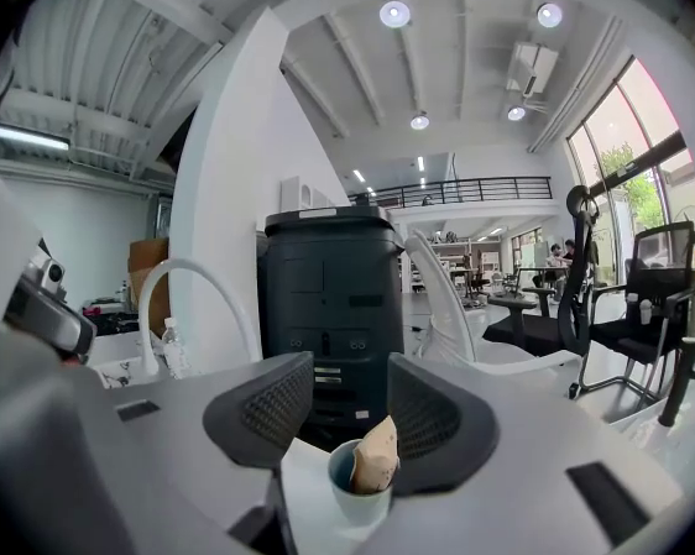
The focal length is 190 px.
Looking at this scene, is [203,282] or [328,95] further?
[328,95]

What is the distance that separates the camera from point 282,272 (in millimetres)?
660

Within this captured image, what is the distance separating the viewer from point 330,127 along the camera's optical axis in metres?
4.680

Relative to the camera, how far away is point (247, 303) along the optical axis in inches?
23.71

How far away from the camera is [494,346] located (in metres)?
0.707

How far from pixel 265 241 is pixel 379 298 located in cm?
51.5

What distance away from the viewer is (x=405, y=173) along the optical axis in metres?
5.572

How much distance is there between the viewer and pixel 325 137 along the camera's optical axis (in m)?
5.030

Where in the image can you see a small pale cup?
(358,498)

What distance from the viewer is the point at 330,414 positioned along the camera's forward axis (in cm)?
64.1

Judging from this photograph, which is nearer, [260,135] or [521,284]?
[260,135]

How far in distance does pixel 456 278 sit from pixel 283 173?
428.1 cm

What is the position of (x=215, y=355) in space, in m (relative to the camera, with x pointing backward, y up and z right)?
(-0.478, -0.240, -0.396)

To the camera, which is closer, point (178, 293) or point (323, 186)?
point (178, 293)

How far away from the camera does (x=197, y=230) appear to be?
16.80 inches

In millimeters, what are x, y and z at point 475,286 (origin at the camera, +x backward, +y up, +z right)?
(-3707, -227, 2874)

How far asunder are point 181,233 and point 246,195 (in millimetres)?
251

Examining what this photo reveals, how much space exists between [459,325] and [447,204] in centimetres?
506.6

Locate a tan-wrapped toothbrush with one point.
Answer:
(376,455)
